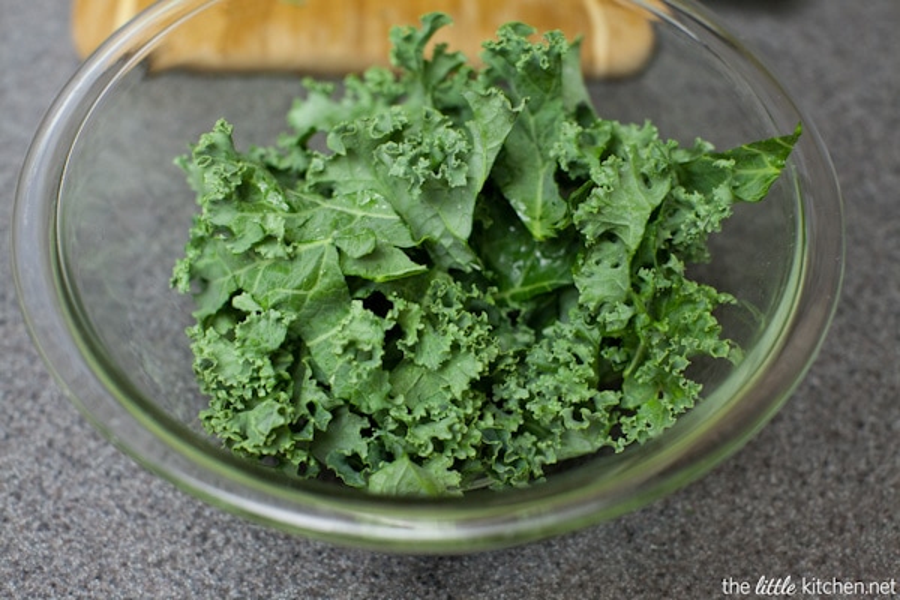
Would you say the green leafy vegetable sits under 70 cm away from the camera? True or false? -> true
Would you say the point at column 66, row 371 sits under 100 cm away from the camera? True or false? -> true
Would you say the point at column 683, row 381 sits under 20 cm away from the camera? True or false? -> false
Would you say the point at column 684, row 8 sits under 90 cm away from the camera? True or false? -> true
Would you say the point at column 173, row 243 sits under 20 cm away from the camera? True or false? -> false
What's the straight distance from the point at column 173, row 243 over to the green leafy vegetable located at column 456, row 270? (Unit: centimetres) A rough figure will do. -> approximately 12 cm
